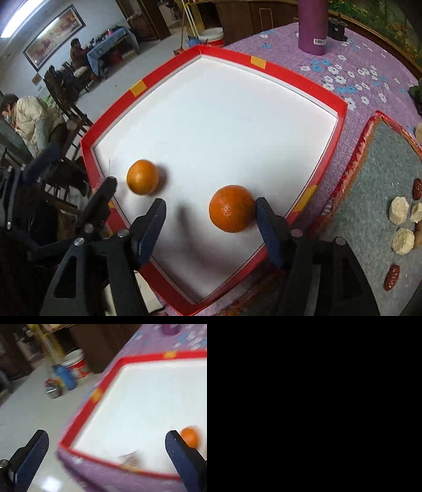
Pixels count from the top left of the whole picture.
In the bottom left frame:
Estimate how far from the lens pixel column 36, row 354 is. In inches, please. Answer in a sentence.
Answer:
From the viewpoint of this photo, pixel column 36, row 354 is 168.0 in away.
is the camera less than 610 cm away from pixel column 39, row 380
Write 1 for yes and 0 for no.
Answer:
1
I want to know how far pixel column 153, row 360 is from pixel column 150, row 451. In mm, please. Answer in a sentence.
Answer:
The distance separating pixel column 153, row 360 and pixel column 150, row 451 is roughly 227 mm.
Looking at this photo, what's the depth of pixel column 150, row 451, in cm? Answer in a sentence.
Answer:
The distance between the lens and pixel column 150, row 451 is 19.5 cm.
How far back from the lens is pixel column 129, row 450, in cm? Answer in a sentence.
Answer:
Pixel column 129, row 450 sits 21.0 cm from the camera.
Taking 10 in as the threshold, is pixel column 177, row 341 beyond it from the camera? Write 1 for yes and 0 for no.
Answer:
1
